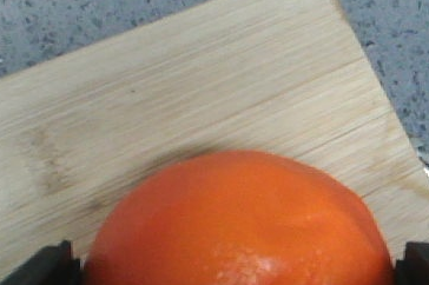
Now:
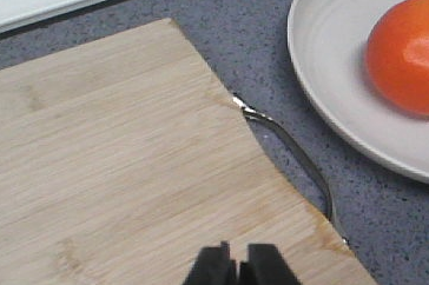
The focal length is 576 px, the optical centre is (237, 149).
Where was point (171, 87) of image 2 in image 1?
[312, 142]
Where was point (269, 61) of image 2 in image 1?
out of view
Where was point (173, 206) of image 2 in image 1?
out of view
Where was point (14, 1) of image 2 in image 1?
out of view
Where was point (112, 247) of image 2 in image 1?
out of view
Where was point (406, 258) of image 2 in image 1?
out of view
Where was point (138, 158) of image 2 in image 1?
out of view
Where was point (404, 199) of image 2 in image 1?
out of view
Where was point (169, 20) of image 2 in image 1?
out of view
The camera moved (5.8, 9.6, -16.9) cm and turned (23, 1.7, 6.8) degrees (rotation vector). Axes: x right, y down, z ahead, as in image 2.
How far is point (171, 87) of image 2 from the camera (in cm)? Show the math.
Match in image 1: (312, 142)
Lens distortion: small
With the camera's turn undone = (312, 142) rotated by (-23, -1.7, -6.8) degrees = (313, 375)
Parallax in y = 375 - 87 = 288 px
Pixels from centre = 375 - 149 = 226 px
Depth = (focal length * move down - pixels from centre * move ahead) / parallax = (576 * 9.6 - 226 * (-16.9)) / 288 = (5529.6 - (-3819.4)) / 288 = 9349 / 288 = 32.5 cm
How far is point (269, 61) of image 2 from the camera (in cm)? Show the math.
Match in image 1: out of view, so can't triangulate
Depth by eye ≈ 37.2 cm
